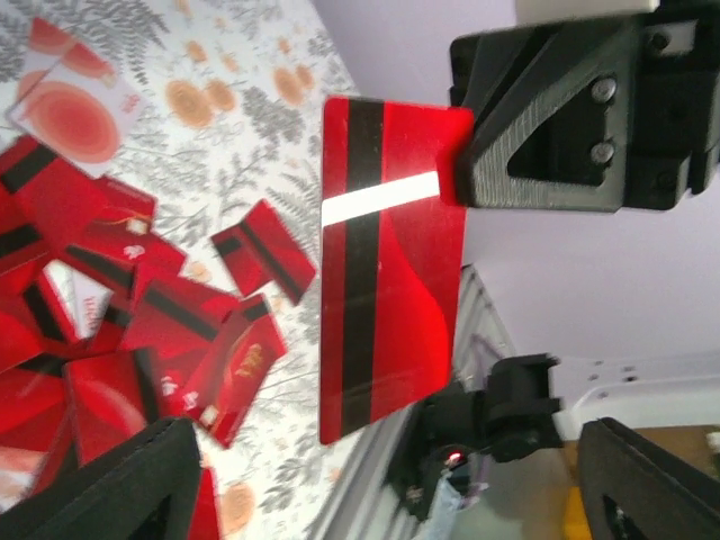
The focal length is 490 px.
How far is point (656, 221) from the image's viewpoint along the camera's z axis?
629mm

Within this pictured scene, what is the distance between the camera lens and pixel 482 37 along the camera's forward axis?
0.18 m

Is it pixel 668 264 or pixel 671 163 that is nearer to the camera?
pixel 671 163

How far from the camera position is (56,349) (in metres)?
0.26

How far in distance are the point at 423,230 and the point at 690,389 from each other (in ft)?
1.18

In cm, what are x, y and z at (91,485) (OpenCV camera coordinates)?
(-3.6, 2.9, 6.6)

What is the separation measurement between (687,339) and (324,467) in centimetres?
58.7

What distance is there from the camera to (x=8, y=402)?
237mm

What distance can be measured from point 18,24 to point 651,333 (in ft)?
2.62

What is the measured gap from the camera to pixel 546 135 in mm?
177

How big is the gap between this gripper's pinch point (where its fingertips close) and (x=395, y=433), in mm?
410

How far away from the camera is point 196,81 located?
40.5cm

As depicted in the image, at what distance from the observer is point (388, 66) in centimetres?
67.0

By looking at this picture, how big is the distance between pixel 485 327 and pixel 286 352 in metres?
0.43

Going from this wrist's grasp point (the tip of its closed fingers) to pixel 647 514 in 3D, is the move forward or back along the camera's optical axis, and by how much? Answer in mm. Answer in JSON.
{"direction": "back", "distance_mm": 29}

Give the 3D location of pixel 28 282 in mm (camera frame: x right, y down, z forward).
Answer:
(-173, 7, 260)

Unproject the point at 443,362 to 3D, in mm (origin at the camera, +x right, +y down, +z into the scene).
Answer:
(26, 29, 151)

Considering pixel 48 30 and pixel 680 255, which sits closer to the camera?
pixel 48 30

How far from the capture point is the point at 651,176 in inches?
6.68

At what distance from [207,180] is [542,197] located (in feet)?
0.97

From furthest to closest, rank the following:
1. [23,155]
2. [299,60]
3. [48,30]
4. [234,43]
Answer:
1. [299,60]
2. [234,43]
3. [48,30]
4. [23,155]

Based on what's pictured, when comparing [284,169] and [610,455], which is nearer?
[610,455]

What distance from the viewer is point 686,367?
0.39 meters

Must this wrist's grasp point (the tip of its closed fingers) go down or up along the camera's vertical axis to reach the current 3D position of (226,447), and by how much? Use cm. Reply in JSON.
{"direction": "down", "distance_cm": 8.4}

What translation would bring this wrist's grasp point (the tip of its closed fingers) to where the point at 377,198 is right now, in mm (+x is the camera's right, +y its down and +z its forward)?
(-2, -52, 24)

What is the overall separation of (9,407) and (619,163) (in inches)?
11.29

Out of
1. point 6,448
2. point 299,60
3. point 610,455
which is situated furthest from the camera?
point 299,60
